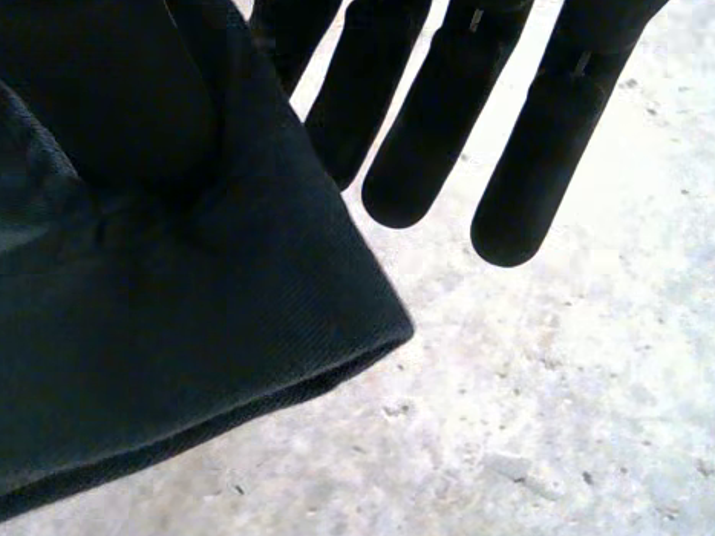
Find the depth of the surface at (714, 146). Roughly is fine. Don't use digits.
Answer: Seventy-two centimetres
Depth of the surface at (570, 247) from the viewer? Roughly is fine. Don't use digits.
Answer: Sixty-eight centimetres
Please report the distance between the lens and the surface at (626, 196). Roughly is fine. Don't use digits.
Answer: Seventy centimetres
What's the depth of the surface at (296, 414) in this frame? Roughly is fine. Don't use digits.
Answer: Sixty-two centimetres
